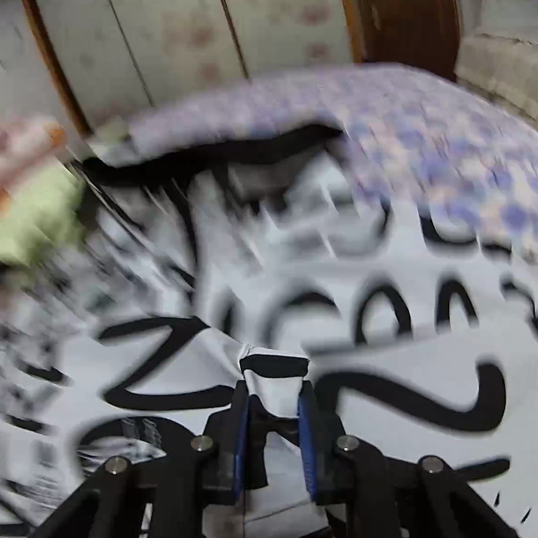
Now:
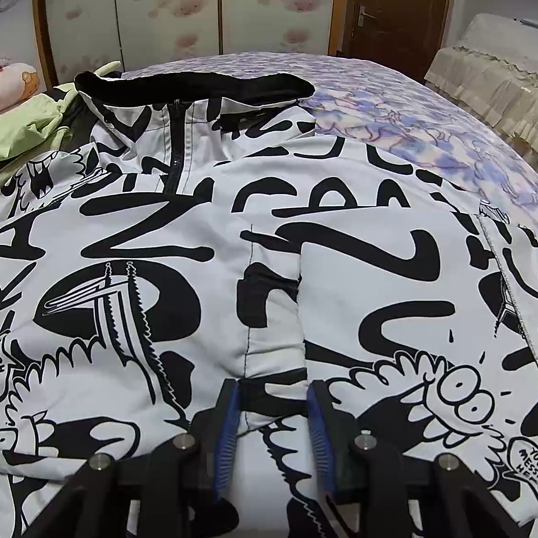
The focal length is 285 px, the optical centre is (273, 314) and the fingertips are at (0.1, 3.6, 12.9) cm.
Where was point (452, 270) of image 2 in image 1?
[517, 408]
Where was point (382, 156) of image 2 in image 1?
[440, 231]
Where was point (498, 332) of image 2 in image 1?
out of view
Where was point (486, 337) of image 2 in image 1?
[537, 491]
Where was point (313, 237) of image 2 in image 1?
[354, 383]
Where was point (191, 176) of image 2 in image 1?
[215, 290]
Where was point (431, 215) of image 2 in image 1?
[502, 330]
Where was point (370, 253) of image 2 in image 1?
[422, 409]
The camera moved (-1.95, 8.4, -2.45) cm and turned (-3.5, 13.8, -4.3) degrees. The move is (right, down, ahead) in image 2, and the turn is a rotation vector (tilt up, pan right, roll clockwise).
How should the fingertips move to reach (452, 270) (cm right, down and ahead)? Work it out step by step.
Same point in image 1: (517, 408)
Lens distortion: too large to triangulate
Depth ≈ 16.2 cm
Right of the camera ≈ 12.1 cm
Down from the camera ≈ -3.0 cm
Offset = (right, down, depth) − fingertips = (12.1, -3.0, 16.2) − (0.1, 3.6, 12.9) = (12.0, -6.6, 3.3) cm
Would closing now pinch that exact spot? no
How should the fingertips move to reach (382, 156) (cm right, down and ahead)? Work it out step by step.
Same point in image 1: (440, 231)
Lens distortion: too large to triangulate
Depth ≈ 23.0 cm
Right of the camera ≈ 10.6 cm
Down from the camera ≈ -15.3 cm
Offset = (right, down, depth) − fingertips = (10.6, -15.3, 23.0) − (0.1, 3.6, 12.9) = (10.5, -18.9, 10.1) cm
Would closing now pinch that exact spot? no
